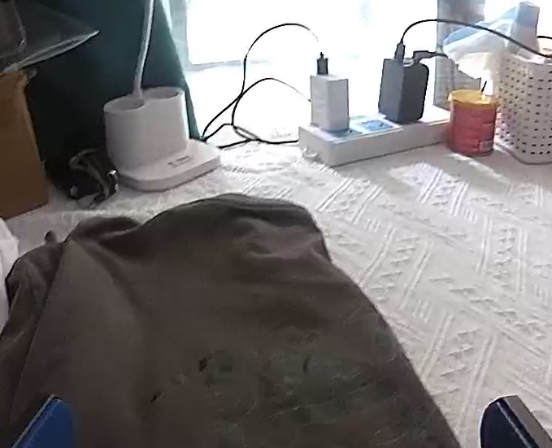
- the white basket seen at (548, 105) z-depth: 46.5 centimetres.
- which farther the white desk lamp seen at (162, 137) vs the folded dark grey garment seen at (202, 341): The white desk lamp.
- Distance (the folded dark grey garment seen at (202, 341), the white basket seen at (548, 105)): 42.9 centimetres.
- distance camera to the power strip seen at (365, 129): 51.7 centimetres.
